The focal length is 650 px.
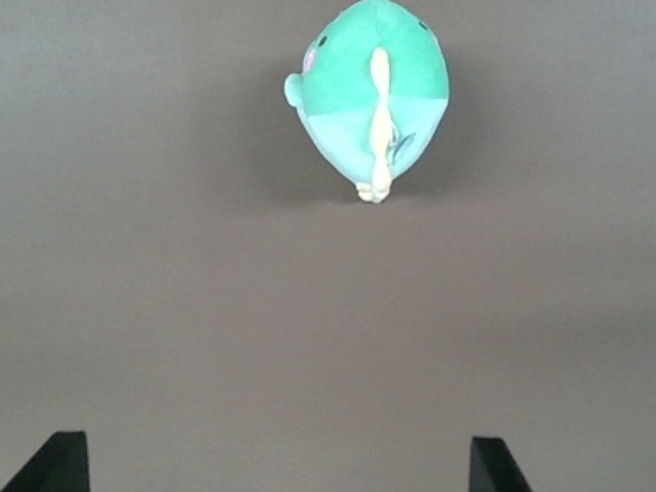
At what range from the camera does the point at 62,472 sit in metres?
0.138

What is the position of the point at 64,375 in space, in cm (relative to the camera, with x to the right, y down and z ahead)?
(-26.6, 13.0, 66.0)

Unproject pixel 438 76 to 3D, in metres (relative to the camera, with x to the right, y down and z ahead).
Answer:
(0.074, -0.114, 0.431)

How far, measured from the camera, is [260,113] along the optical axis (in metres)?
0.602

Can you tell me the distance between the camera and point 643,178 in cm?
60.6

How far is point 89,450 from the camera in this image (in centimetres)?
67.7

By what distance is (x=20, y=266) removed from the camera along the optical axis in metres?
0.637

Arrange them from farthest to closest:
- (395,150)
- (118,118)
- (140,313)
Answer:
(140,313)
(118,118)
(395,150)

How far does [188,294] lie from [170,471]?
0.191 meters

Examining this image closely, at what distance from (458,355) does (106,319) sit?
13.79 inches

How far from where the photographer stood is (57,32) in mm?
590

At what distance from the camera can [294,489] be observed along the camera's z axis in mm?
681

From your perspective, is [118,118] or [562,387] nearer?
[118,118]

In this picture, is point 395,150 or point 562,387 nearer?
point 395,150

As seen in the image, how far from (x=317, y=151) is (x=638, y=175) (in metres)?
0.302

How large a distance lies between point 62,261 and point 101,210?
0.065m

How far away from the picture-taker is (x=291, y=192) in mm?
616

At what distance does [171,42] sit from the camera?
1.936ft

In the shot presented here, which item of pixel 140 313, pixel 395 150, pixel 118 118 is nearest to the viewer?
pixel 395 150

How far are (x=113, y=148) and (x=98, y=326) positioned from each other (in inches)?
7.00

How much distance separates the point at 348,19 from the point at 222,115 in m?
0.207

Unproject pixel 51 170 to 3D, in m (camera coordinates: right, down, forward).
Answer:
(-0.265, -0.073, 0.617)

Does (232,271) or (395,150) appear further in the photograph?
(232,271)
